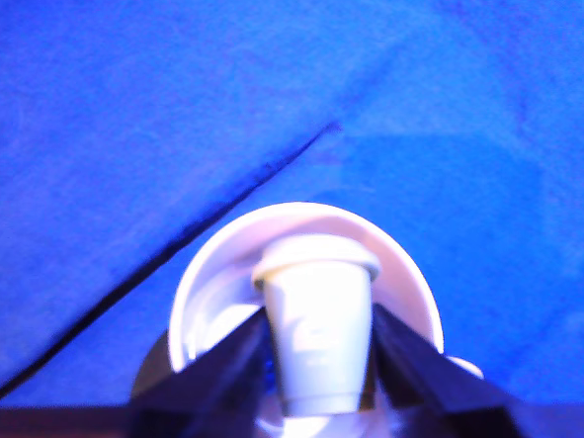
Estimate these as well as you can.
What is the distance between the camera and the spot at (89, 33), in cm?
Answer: 25.7 centimetres
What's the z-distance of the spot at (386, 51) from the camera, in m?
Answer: 0.285 metres
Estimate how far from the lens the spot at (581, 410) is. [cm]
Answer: 5.2 centimetres
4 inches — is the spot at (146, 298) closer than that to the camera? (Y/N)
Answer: N
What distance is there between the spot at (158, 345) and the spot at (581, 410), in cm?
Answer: 17.2 centimetres
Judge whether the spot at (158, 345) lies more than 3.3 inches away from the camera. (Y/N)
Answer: Y
